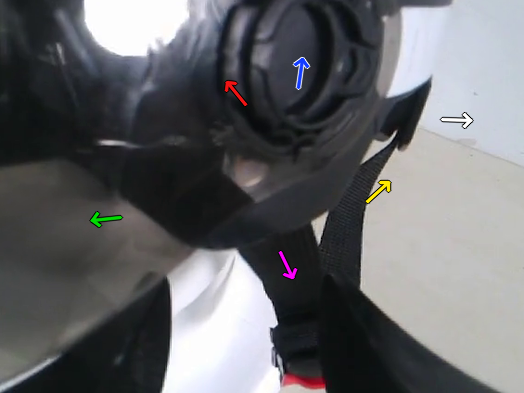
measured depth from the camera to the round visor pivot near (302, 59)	7.7 centimetres
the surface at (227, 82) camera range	7.2 centimetres
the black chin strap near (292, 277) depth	14.6 centimetres
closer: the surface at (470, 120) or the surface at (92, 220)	the surface at (92, 220)
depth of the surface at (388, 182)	52.8 centimetres
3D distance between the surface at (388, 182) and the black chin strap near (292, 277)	40.7 centimetres
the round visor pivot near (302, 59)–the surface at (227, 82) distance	1.5 centimetres
